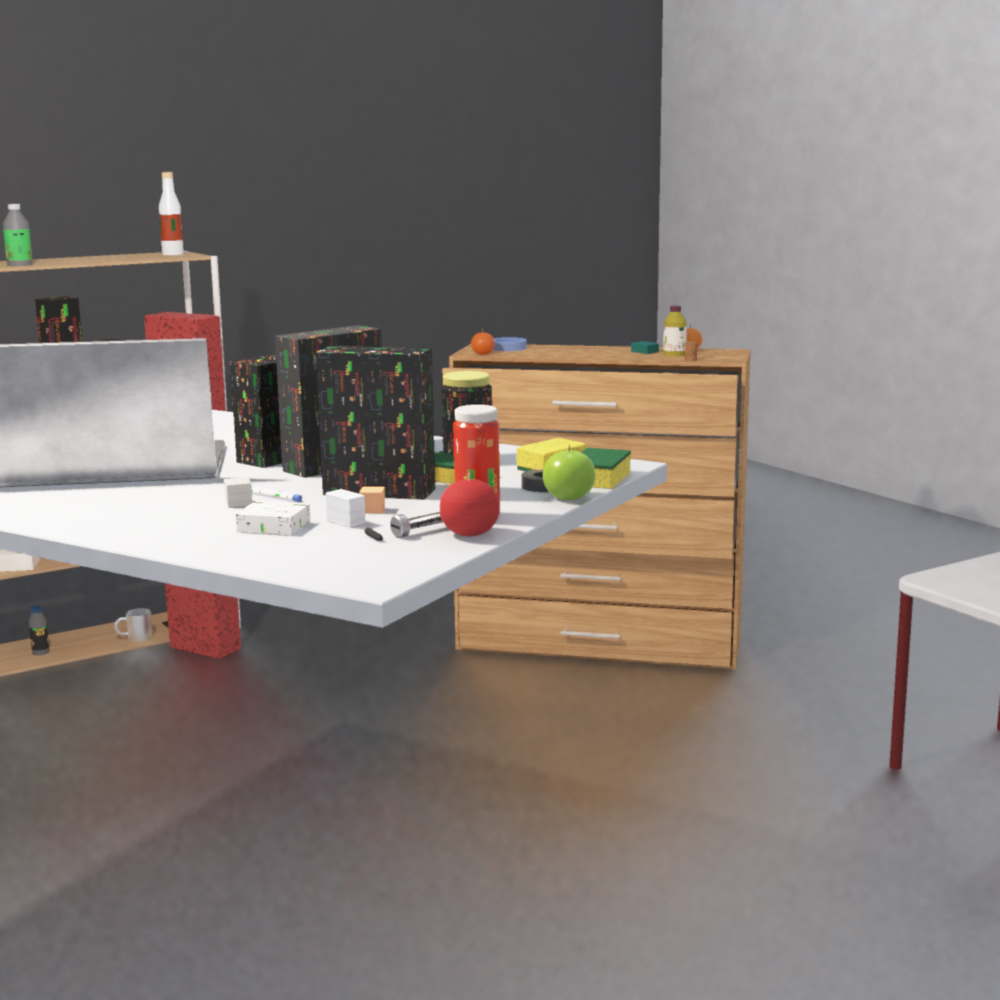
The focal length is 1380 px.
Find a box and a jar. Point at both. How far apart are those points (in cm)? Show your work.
Box: at (376, 420), depth ≈ 198.7 cm
Jar: at (477, 445), depth ≈ 185.0 cm
Difference in the image plane ≈ 15.4 cm
Depth difference = 198.7 - 185.0 = 13.7 cm
Total distance = √(difference in the image plane² + depth difference²) = √(15.4² + 13.7²) = 20.6 cm
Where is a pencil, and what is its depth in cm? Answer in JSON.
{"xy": [277, 494], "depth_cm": 201.6}
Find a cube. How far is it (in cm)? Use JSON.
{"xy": [238, 492], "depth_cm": 196.8}
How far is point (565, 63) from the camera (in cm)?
610.2
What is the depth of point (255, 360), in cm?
220.9
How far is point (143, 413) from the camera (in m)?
2.090
